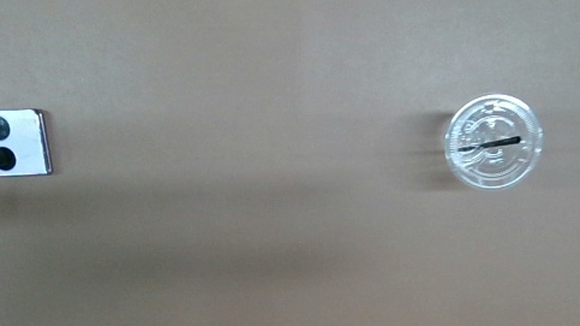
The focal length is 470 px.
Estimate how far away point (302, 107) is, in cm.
60.5
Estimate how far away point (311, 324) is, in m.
0.668
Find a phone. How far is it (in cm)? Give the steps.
Pixel: (16, 143)
Edge pixels: (11, 109), (21, 176)
Size in pixels = √((21 - 11)² + (176 - 109)²) = 68 px
Real size ≈ 8.7 cm
Depth = focal length · real size / size in pixels = 470 · 8.7 / 68 = 60.1 cm
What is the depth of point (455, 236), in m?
0.637
